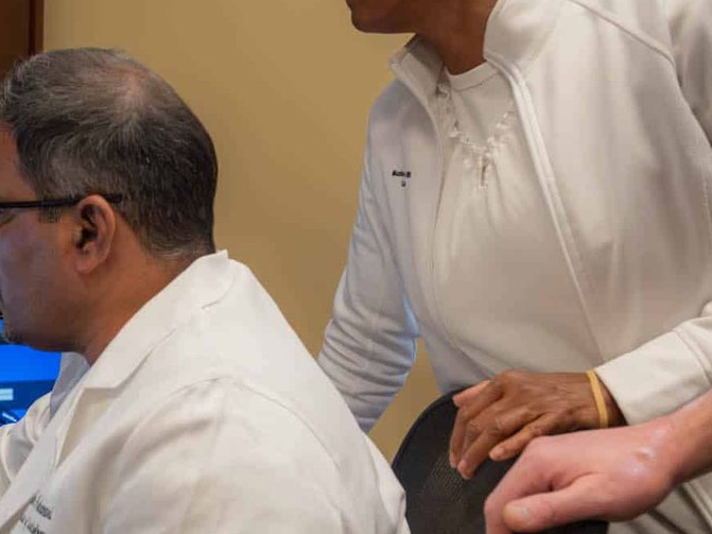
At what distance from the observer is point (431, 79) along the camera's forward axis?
159cm

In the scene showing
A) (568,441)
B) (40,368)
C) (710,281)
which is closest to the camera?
(568,441)

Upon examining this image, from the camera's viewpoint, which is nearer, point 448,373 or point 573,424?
point 573,424

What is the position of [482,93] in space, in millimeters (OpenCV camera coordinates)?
(149, -206, 1514)

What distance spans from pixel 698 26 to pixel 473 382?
50 cm

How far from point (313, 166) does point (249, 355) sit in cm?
124

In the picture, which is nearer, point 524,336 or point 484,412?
point 484,412

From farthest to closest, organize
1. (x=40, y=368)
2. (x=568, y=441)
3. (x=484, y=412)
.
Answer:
(x=40, y=368) > (x=484, y=412) > (x=568, y=441)

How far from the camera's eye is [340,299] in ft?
6.00

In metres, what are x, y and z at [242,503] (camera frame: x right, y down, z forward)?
(-0.09, 0.20, 1.00)

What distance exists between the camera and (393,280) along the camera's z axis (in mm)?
1755

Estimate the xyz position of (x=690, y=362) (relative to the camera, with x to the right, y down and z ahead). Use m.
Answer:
(0.33, 0.10, 1.26)

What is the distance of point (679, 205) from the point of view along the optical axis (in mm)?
1387

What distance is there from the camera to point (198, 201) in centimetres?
134

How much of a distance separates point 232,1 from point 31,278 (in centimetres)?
122

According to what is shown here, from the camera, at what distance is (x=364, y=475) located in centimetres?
115

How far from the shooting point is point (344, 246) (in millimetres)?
2365

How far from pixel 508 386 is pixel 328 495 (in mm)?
240

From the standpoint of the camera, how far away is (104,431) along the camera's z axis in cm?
114

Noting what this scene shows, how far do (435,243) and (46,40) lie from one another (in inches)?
52.4

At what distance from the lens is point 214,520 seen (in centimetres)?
99

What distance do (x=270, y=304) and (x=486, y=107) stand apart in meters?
0.39

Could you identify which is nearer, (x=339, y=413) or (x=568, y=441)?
(x=568, y=441)
